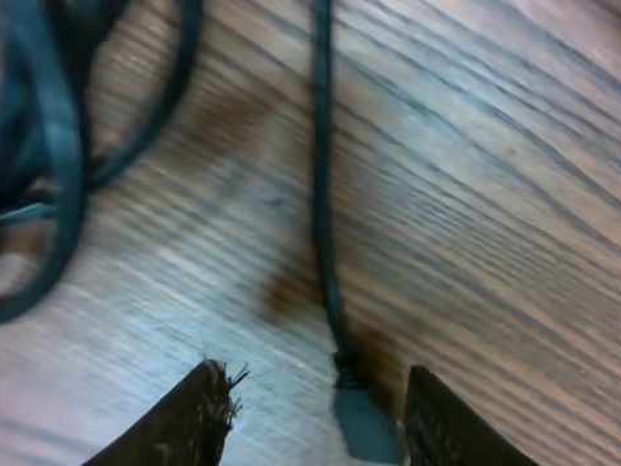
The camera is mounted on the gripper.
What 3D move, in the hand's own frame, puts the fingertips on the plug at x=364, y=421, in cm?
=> 1.2 cm to the right, then 2.8 cm down, then 1.4 cm forward
